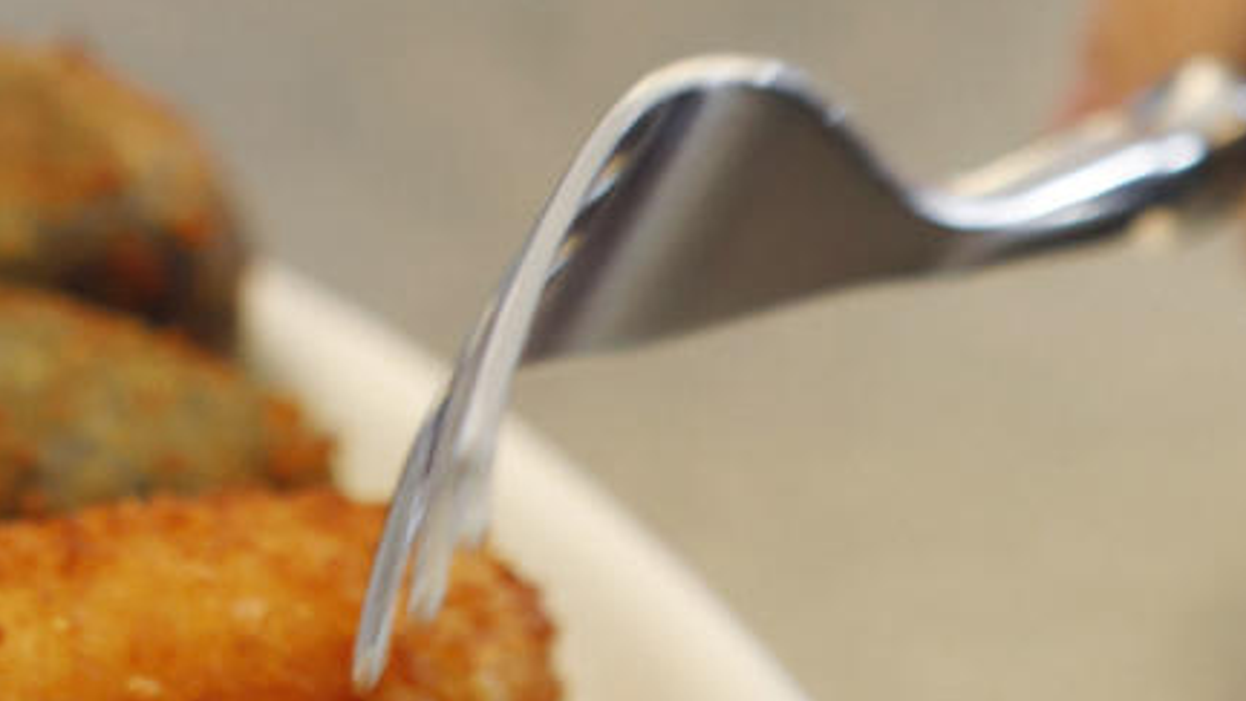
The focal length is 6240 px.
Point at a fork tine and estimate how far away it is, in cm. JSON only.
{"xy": [399, 543], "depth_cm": 46.0}
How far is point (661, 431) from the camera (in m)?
0.579
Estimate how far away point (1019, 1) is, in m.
0.663
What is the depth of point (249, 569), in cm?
47.9
